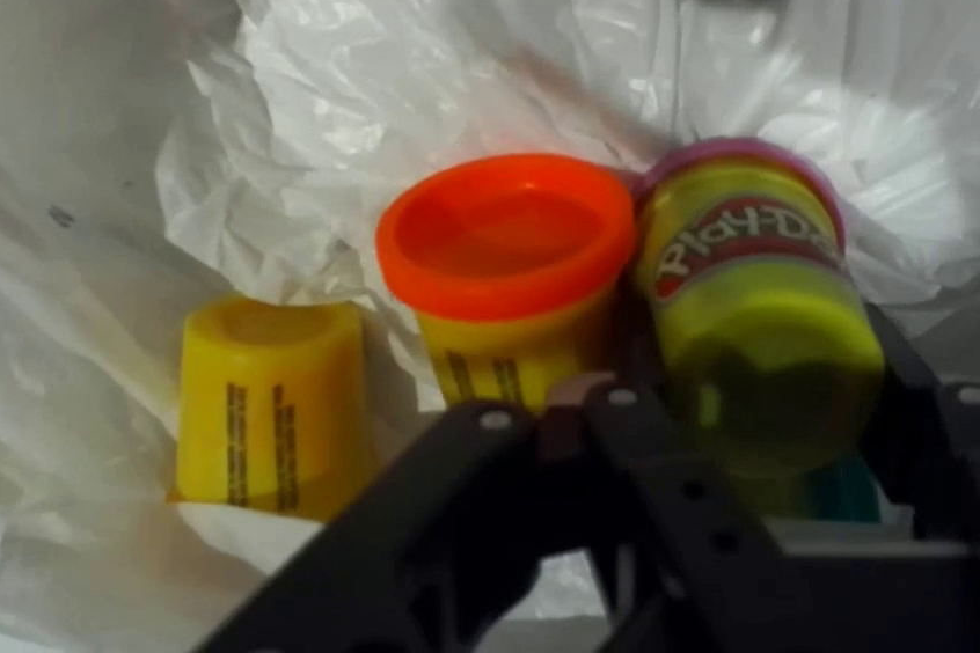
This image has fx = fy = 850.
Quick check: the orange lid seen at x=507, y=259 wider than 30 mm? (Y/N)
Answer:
Y
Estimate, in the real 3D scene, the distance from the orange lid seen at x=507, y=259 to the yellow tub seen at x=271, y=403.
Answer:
62 mm
